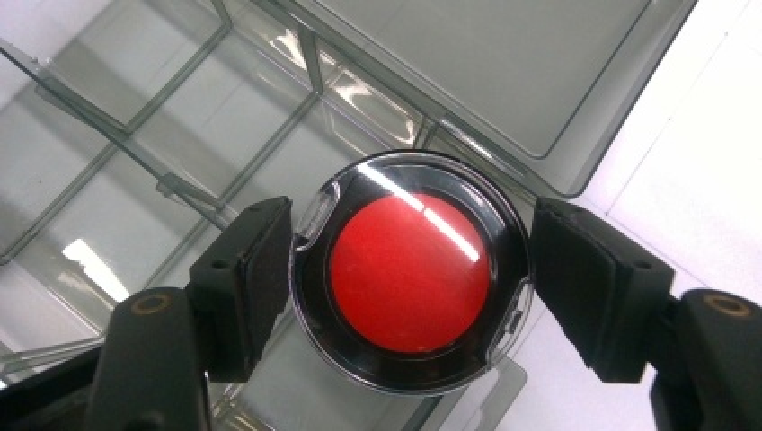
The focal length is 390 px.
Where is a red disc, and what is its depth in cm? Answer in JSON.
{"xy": [408, 257], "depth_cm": 9.2}
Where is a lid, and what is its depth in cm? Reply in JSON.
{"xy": [527, 72], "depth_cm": 16.5}
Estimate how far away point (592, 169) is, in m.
0.159
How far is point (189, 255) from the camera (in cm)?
14.6
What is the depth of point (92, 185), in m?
0.149
